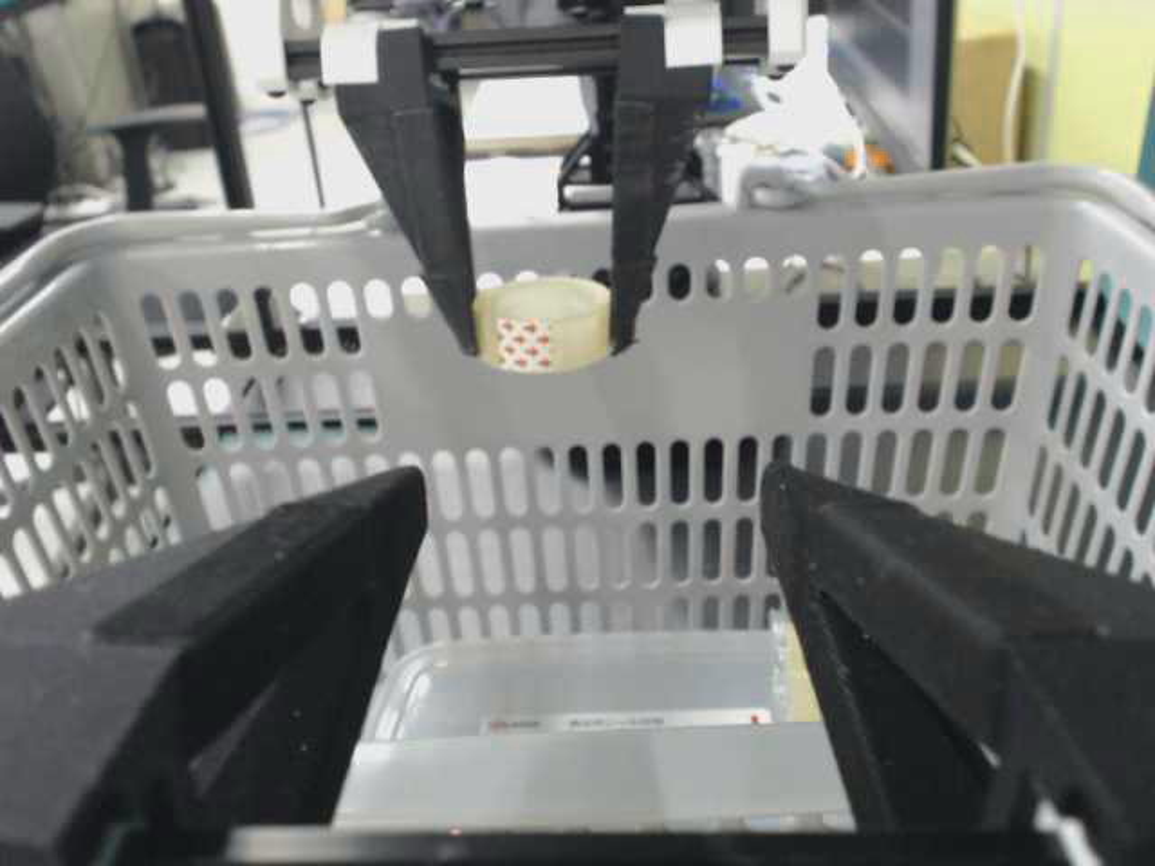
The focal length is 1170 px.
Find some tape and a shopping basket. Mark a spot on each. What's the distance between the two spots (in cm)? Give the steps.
Tape: at (544, 341), depth ≈ 26.9 cm
Shopping basket: at (903, 237), depth ≈ 36.9 cm
Offset across the image ≈ 11.8 cm
Depth offset = 36.9 − 26.9 = 10.0 cm
Straight-line distance = √(offset across the image² + depth offset²) = √(11.8² + 10.0²) = 15.5 cm
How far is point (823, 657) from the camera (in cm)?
13.1
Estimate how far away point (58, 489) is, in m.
0.355
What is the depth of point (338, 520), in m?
0.123
